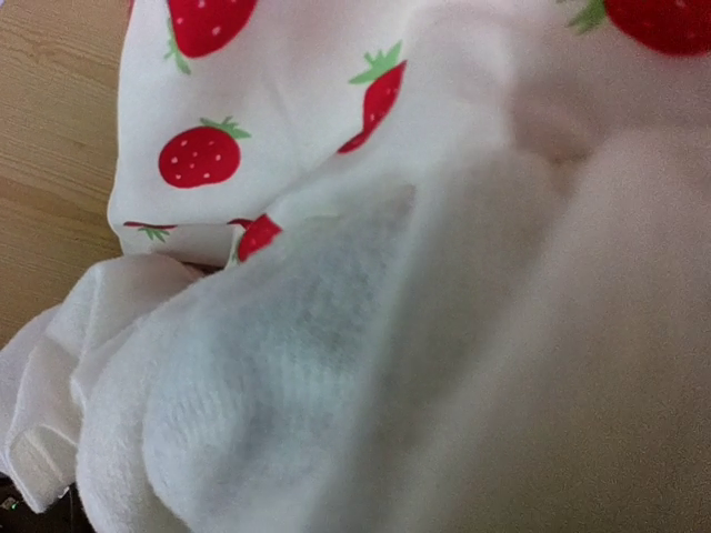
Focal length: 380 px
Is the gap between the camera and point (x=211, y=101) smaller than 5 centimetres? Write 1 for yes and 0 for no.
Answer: 0
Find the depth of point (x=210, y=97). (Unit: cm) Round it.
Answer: Measured from the camera, point (x=210, y=97) is 12 centimetres away.
